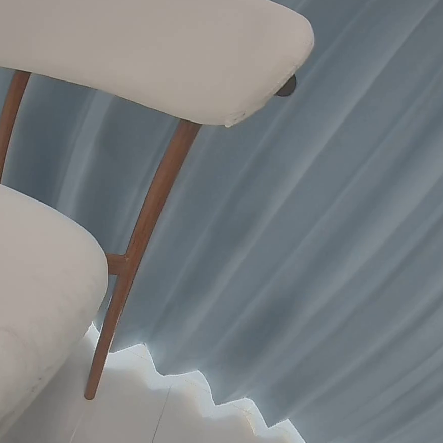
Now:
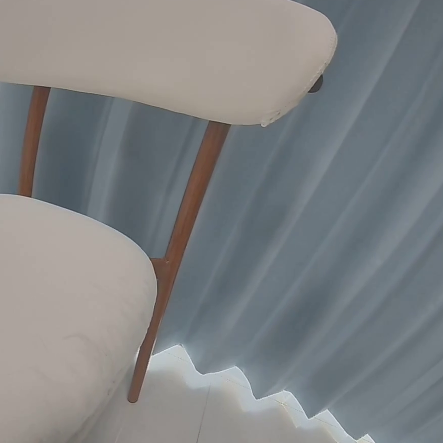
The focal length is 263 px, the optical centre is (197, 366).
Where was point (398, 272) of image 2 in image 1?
[365, 287]
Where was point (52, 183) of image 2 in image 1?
[23, 170]
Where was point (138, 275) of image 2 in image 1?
[86, 270]
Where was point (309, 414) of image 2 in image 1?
[269, 423]
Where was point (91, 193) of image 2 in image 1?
[63, 184]
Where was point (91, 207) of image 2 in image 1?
[61, 199]
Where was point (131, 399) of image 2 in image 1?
[88, 396]
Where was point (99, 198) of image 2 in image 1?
[70, 190]
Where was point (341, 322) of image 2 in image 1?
[305, 333]
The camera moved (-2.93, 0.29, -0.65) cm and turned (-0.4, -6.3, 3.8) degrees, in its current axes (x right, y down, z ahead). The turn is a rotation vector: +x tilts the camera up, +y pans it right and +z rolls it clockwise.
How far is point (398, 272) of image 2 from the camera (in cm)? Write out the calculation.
Same point in image 1: (365, 287)
Lens distortion: too large to triangulate
Depth ≈ 55.1 cm
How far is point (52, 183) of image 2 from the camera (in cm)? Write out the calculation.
Same point in image 1: (23, 170)
Lens distortion: too large to triangulate
Depth ≈ 48.1 cm
